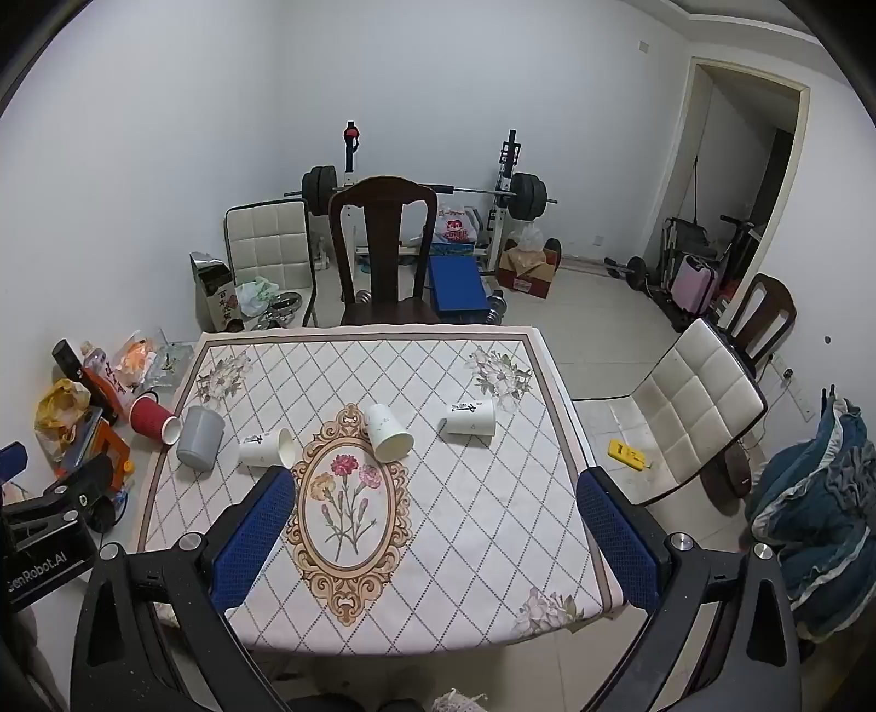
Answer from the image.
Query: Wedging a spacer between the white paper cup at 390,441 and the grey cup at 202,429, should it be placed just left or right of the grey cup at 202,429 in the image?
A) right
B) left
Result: A
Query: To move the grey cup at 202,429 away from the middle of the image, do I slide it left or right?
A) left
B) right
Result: A
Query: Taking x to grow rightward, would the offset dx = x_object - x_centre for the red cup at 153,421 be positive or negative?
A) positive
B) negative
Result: B
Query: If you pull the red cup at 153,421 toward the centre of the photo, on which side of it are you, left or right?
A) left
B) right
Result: B
